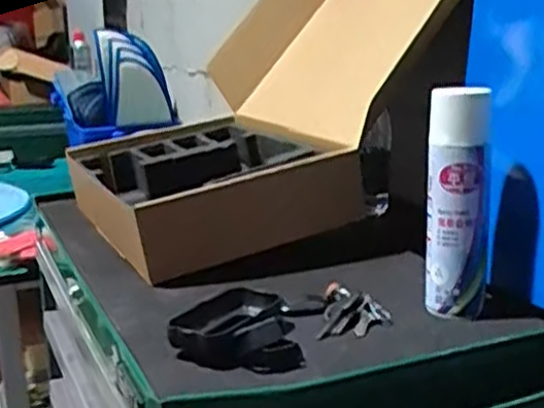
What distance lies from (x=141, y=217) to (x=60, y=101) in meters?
1.517

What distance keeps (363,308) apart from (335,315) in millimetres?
25

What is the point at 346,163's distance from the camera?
2.598 ft

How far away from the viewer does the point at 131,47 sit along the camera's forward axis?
1772mm

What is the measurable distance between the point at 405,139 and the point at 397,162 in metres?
0.029

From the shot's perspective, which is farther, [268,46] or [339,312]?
[268,46]

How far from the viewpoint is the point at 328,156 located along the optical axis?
775 mm

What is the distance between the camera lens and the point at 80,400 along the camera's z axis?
100.2 cm

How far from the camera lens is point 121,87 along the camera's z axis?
175.2 cm

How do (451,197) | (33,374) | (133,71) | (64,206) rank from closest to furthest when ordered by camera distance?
(451,197)
(64,206)
(133,71)
(33,374)

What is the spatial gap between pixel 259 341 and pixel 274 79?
599mm

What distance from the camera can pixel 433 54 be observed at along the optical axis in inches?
31.06

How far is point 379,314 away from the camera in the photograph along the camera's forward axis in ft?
2.074

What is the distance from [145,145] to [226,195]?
1.063 feet

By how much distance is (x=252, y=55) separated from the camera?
3.621 feet

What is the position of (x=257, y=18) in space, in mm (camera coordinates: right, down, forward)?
(-22, -274, 1074)

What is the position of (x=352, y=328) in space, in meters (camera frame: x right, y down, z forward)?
(0.068, 0.104, 0.613)

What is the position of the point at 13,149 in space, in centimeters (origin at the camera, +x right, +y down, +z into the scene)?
(-81.3, -17.0, 230.1)

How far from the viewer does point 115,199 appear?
100.5 centimetres

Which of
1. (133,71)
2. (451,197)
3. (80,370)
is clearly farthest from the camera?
(133,71)

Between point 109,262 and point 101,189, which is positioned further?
point 101,189

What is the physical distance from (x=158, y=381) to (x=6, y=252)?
77.3cm
